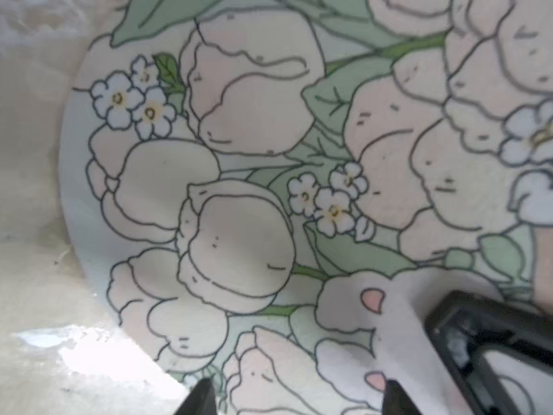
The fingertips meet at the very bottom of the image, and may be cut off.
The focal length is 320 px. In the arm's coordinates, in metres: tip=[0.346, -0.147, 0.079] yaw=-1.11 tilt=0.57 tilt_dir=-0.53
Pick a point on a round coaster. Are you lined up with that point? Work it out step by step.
Round coaster: pixel (364, 126)
Going straight down, the gripper lands at: (268, 343)
Error right in the image ≈ 0.025 m
Error up in the image ≈ 0.075 m
Image right, in the arm's axes = (cos(yaw), sin(yaw)) = (cos(-1.11), sin(-1.11)) = (0.445, -0.896)
Image up, in the arm's axes = (-sin(yaw), cos(yaw)) = (0.896, 0.445)
Move = error right * image right + error up * image up = 0.025 * (0.445, -0.896) + 0.075 * (0.896, 0.445) = (0.078, 0.011) m
Goal = tip + move = (0.346, -0.147) + (0.078, 0.011) = (0.424, -0.136) m
Length of the move = sqrt(0.078^2 + 0.011^2) = 0.079 m
Lined up (within 0.02 m)? 0.079 >= 0.02, so no
